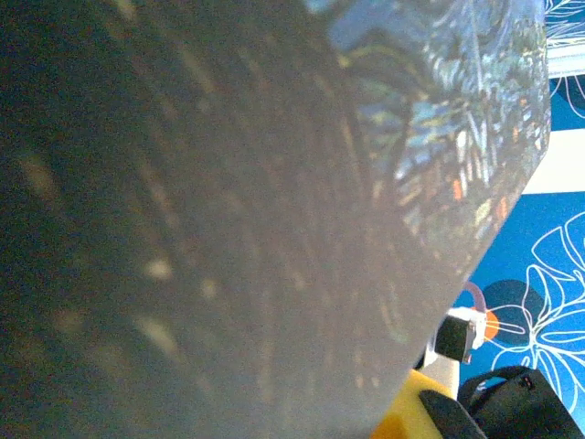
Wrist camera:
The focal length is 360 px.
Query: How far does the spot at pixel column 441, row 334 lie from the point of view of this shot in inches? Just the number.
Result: 8.0
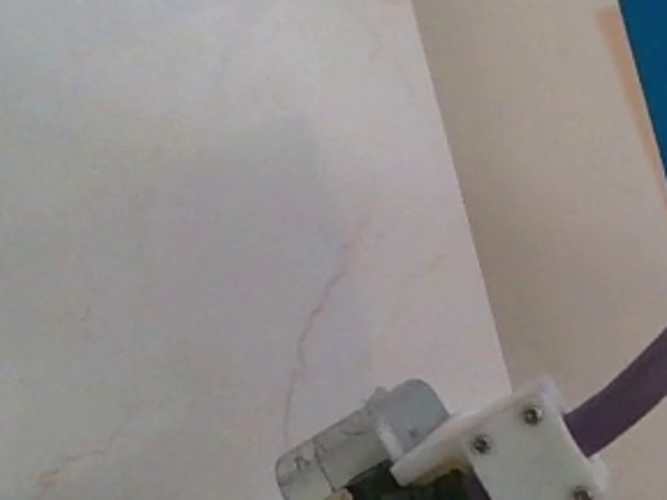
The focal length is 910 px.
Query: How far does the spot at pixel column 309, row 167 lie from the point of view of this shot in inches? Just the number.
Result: 15.5
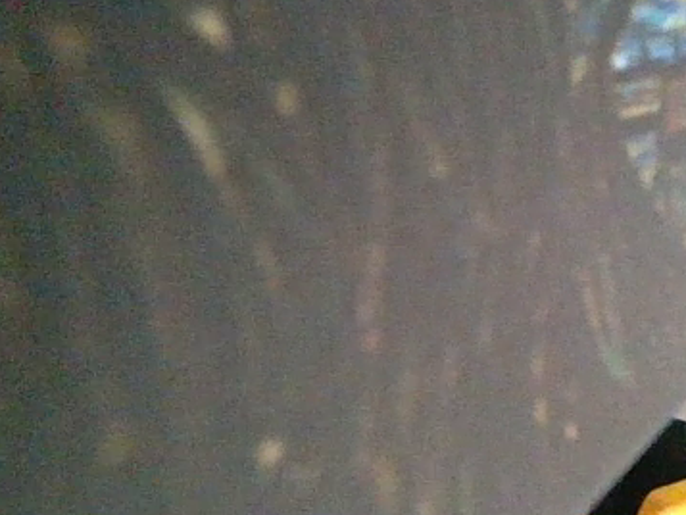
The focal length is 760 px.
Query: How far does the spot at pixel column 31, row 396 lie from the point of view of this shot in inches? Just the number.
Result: 1.3
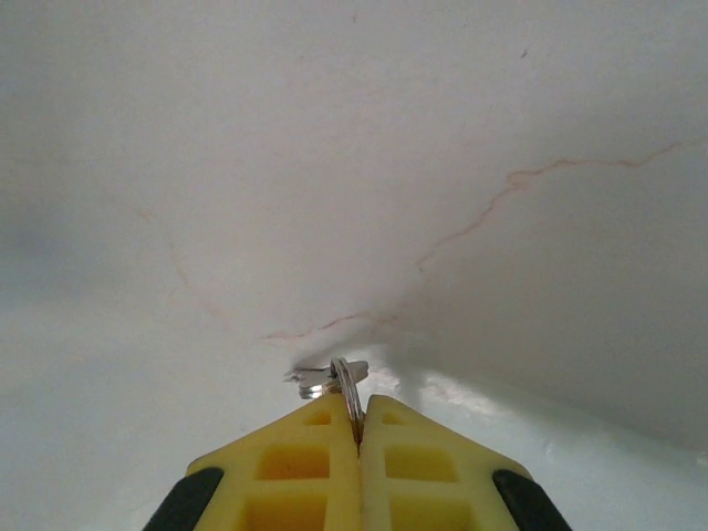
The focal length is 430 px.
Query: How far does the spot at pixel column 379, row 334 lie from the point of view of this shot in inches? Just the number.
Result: 4.4
